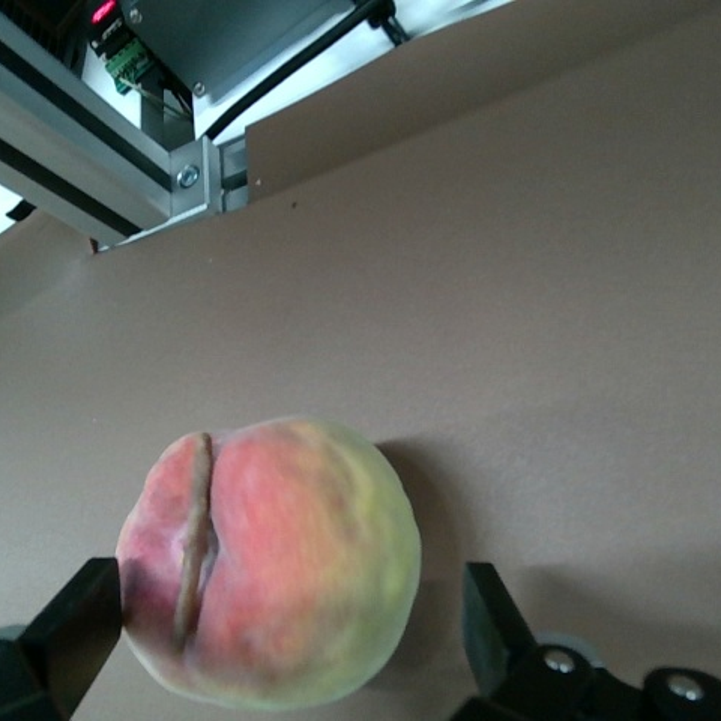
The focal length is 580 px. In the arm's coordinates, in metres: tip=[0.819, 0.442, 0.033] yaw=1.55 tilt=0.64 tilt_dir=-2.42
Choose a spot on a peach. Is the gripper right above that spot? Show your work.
Peach: pixel (272, 586)
Spot straight below the gripper: (297, 574)
Gap right in the picture ≈ 0.010 m (measured parallel to the ground, though from here the point appears left of the landing spot)
Gap up in the picture ≈ -0.003 m
Picture right, in the arm's axes = (cos(yaw), sin(yaw)) = (cos(1.55), sin(1.55)) = (0.021, 1.000)
Picture up, in the arm's axes = (-sin(yaw), cos(yaw)) = (-1.000, 0.021)
Move = gap right · picture right + gap up · picture up = 0.010 · (0.021, 1.000) + (-0.003) · (-1.000, 0.021) = (0.003, 0.010) m
Target = tip + move = (0.819, 0.442) + (0.003, 0.010) = (0.822, 0.452) m
Length of the move = √(0.003² + 0.010²) = 0.010 m
Lined up (within 0.02 m)? 0.010 < 0.02, so yes
